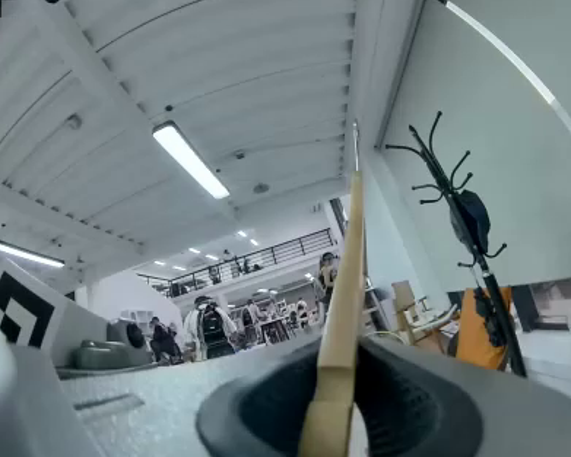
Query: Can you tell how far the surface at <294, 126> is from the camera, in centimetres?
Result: Estimated at 233.0 centimetres.
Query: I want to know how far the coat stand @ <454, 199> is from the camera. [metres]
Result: 0.737 metres or so.
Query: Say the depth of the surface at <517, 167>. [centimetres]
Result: I'd say 68.6 centimetres.
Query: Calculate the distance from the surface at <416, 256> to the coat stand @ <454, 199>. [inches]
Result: Roughly 58.9 inches in a straight line.
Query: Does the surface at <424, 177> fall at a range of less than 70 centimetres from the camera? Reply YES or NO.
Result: NO
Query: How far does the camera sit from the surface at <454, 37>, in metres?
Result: I'd estimate 0.761 metres.
